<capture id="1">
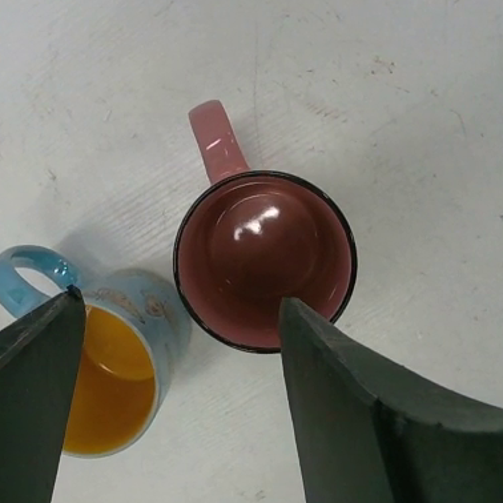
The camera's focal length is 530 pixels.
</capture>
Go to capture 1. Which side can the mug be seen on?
Left.

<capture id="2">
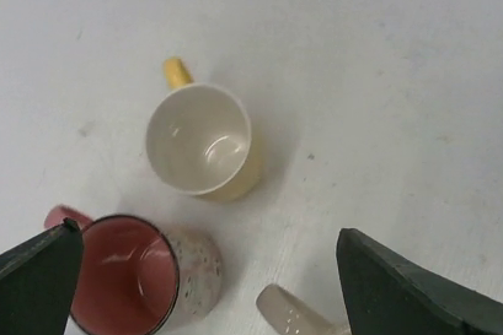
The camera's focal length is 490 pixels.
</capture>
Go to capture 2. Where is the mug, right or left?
Left.

